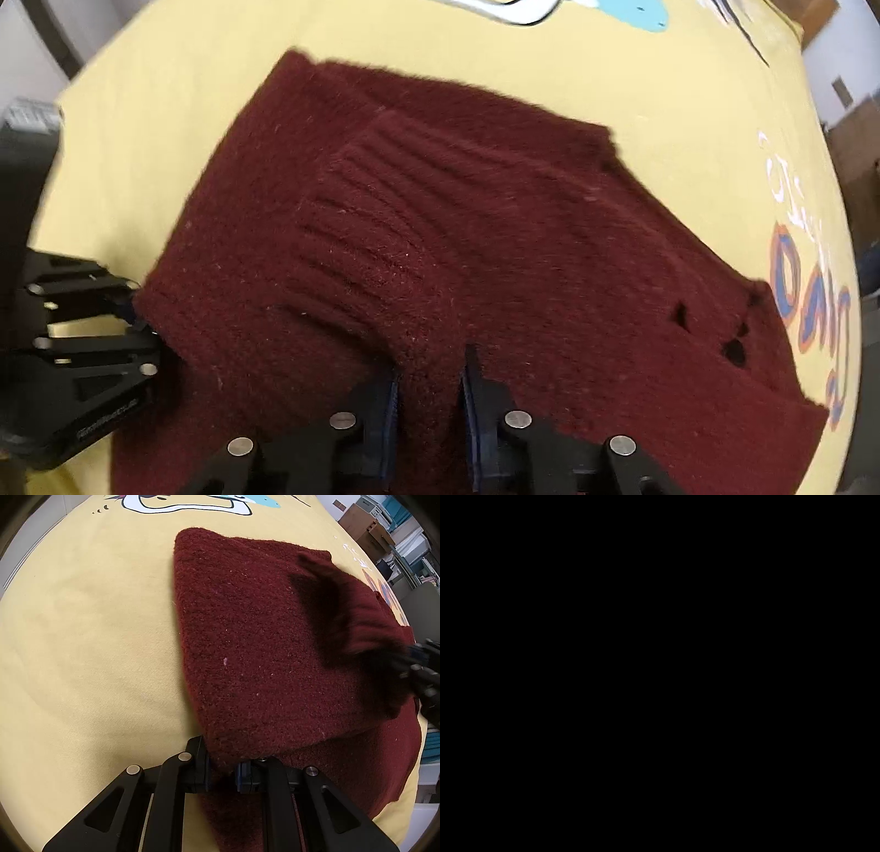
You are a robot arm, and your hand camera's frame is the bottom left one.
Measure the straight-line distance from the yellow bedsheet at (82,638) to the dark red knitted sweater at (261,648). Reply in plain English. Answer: The yellow bedsheet at (82,638) and the dark red knitted sweater at (261,648) sit about 13.4cm from each other.
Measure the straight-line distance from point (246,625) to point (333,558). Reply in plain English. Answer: Point (246,625) and point (333,558) sit about 28.7cm from each other.
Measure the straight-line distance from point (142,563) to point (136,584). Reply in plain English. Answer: Point (142,563) and point (136,584) sit about 3.0cm from each other.
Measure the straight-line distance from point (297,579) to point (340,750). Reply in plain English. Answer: Point (297,579) and point (340,750) sit about 15.3cm from each other.
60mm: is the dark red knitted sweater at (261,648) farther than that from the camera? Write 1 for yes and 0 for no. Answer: 1
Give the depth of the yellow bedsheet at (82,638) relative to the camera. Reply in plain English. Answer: Seen from the camera, the yellow bedsheet at (82,638) lies at a depth of 9.3cm.
